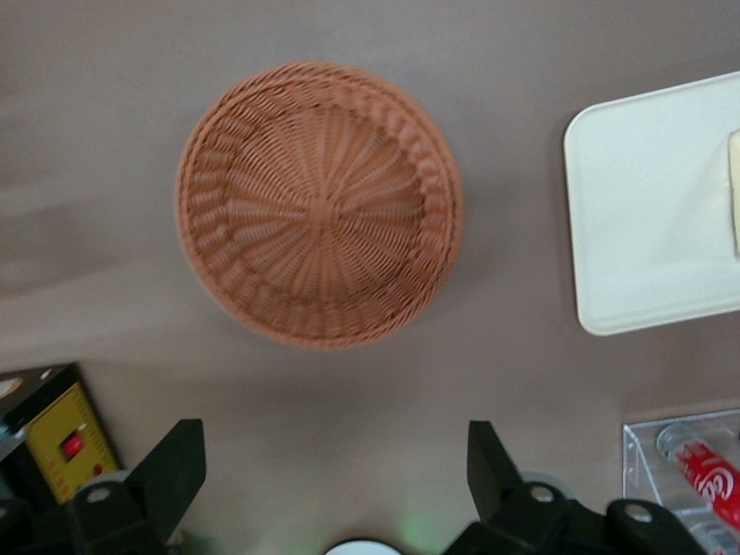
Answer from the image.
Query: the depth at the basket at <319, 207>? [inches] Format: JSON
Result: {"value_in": 19.4}
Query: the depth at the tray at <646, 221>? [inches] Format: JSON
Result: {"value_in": 19.7}
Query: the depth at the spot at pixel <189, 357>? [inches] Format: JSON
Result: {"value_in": 22.7}
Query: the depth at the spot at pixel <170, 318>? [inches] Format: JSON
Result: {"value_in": 21.9}
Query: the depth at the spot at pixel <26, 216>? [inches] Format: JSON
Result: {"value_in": 20.4}
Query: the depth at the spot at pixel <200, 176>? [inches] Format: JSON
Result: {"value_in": 17.8}
